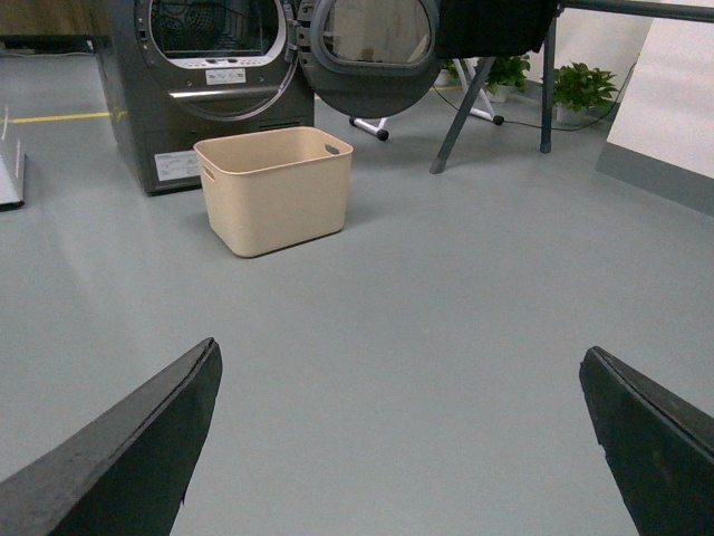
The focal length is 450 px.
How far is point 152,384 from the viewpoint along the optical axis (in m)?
0.081

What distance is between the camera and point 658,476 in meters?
0.078

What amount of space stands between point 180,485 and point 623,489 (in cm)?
8.6

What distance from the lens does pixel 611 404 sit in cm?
8.9

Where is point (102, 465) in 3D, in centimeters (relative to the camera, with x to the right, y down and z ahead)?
(-3.6, 2.7, 6.3)

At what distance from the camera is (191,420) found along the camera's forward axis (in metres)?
0.086

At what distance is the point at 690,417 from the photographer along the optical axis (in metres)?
0.076

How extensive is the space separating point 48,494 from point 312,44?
57.50 inches

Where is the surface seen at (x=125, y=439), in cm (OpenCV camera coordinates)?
(-3.5, 2.5, 6.8)

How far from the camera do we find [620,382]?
0.087 metres

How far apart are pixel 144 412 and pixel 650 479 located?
9.0 cm

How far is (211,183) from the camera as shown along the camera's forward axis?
3.627ft

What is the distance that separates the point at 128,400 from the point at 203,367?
1.6cm

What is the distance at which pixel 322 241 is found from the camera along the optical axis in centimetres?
123.6

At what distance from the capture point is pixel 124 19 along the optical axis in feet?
3.667

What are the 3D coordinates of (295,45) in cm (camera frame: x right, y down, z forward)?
(-19.0, -70.5, 136.0)
